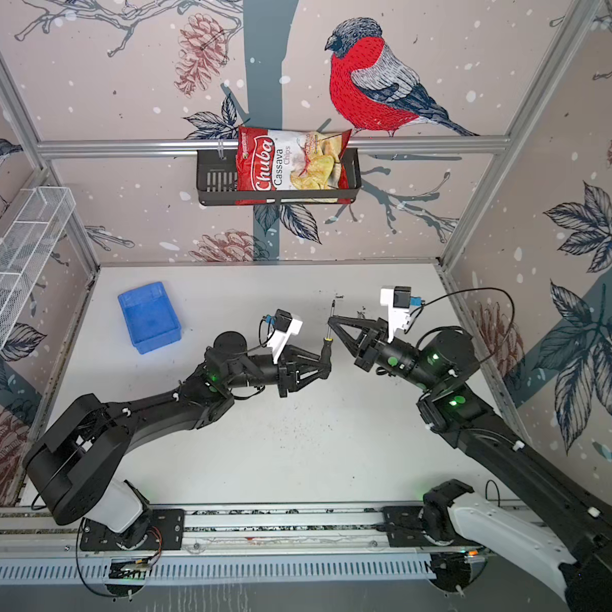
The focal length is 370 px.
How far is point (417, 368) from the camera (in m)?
0.606
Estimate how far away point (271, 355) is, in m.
0.690
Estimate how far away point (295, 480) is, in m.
0.816
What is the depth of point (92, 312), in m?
1.128
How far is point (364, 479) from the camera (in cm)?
81.8
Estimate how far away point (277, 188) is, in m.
0.898
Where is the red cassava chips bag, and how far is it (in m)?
(266, 159), 0.887 m
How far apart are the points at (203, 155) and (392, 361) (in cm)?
66.3
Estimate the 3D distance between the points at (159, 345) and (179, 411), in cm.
47.9
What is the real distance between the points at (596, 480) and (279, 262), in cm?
93.2
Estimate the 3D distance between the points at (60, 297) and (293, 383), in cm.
86.9
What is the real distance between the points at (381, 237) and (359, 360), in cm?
70.6
